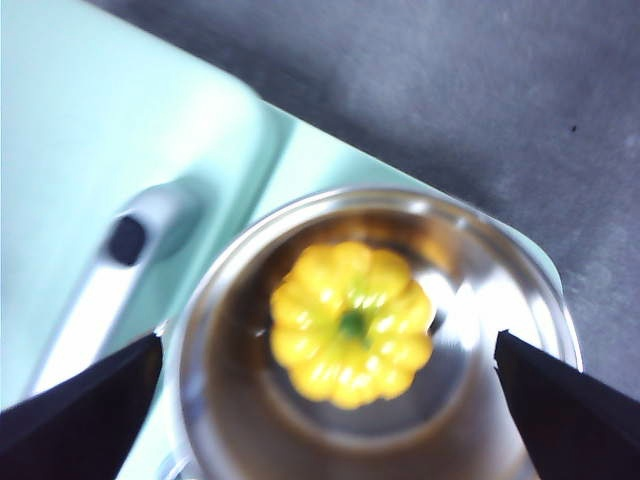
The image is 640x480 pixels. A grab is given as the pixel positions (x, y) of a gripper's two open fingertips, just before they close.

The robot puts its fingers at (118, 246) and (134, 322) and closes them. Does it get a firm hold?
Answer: No

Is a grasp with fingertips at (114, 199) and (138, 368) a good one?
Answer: Yes

